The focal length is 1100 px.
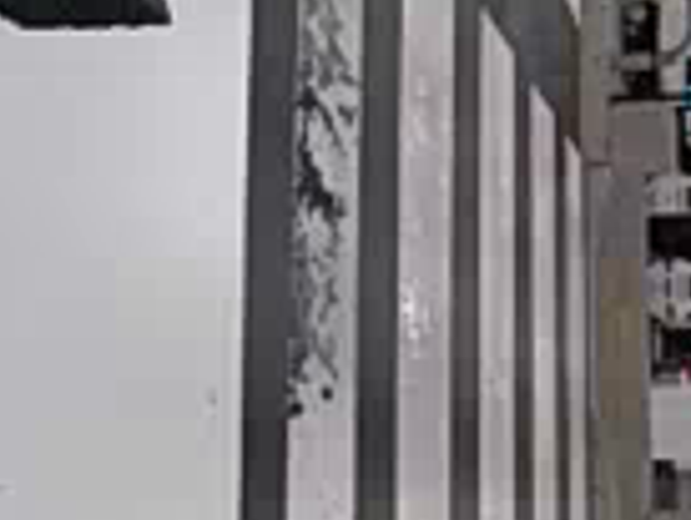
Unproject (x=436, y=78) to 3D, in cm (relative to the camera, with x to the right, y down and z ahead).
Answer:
(31.5, -60.9, 370.6)

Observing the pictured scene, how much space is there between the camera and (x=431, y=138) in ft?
11.783

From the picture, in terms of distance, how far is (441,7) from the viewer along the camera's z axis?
3784 millimetres

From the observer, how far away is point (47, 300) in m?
0.481

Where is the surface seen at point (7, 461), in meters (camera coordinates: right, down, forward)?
(-0.128, 0.079, 0.454)

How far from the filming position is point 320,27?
277.5cm

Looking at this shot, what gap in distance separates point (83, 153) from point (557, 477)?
5.187m

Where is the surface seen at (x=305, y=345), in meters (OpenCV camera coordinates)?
(-0.082, 0.200, 2.602)

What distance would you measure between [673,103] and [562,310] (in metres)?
1.835

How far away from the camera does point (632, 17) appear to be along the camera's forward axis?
24.948 feet

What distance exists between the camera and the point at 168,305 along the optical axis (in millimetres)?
568

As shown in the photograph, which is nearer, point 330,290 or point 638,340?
point 330,290

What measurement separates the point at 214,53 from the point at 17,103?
171 millimetres

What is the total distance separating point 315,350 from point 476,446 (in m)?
1.498

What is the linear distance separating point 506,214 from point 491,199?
0.886ft

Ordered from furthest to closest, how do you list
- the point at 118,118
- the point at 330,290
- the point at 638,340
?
the point at 638,340 → the point at 330,290 → the point at 118,118

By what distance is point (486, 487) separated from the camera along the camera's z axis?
4.115 m

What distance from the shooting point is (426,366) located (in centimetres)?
345.3

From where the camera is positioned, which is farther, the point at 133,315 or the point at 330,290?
the point at 330,290

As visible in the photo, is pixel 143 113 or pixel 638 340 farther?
pixel 638 340

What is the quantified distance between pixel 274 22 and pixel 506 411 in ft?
7.852

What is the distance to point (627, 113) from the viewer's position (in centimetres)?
670.3

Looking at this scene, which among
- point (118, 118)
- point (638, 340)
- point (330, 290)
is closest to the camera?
point (118, 118)
